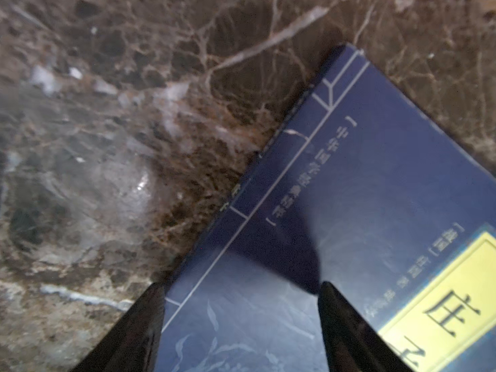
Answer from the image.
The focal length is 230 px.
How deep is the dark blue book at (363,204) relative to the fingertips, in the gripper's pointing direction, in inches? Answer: 0.4 in
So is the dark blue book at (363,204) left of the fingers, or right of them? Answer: right
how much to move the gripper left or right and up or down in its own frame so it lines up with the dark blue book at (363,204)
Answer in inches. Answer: right: 2.0 in, up: 1.4 in
